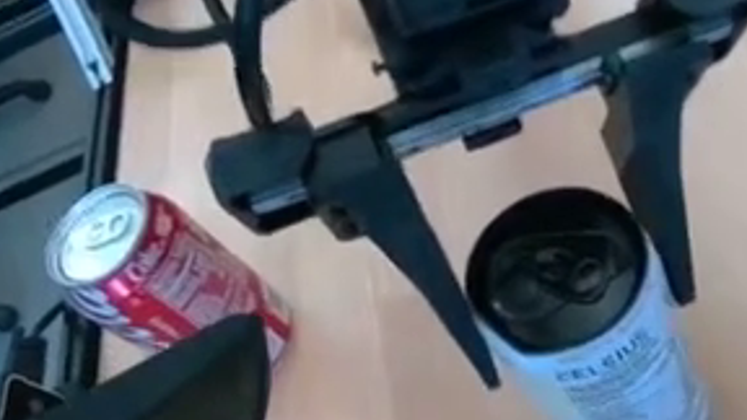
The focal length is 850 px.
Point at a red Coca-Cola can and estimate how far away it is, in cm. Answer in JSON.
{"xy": [154, 278], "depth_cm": 37.8}
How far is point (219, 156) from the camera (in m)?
0.245
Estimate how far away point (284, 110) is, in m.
0.581
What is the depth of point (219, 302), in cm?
40.9
